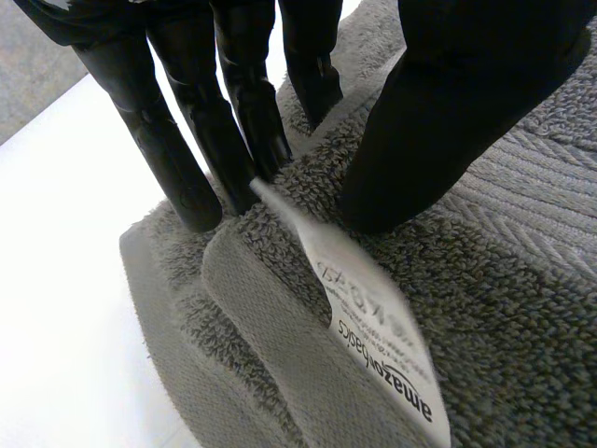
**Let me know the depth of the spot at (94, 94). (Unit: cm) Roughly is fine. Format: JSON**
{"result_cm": 41}

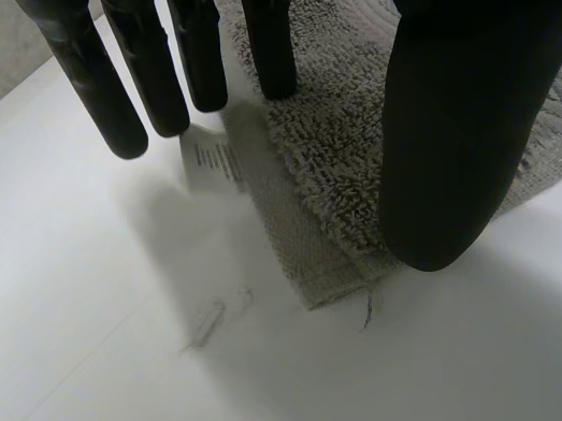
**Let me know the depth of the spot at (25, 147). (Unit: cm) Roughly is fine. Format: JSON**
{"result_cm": 32}

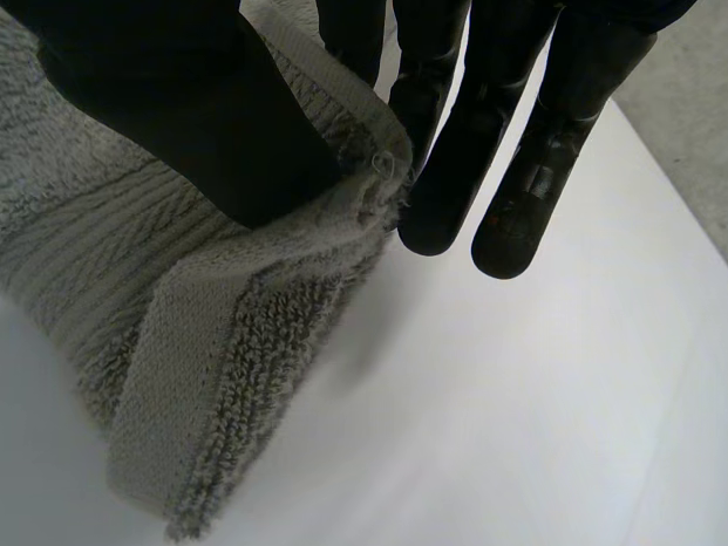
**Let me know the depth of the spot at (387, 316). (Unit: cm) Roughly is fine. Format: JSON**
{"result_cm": 21}

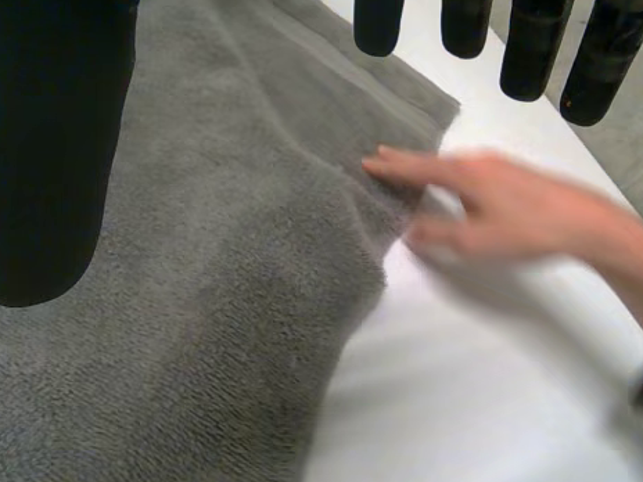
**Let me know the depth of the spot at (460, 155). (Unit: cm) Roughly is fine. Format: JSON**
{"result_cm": 38}

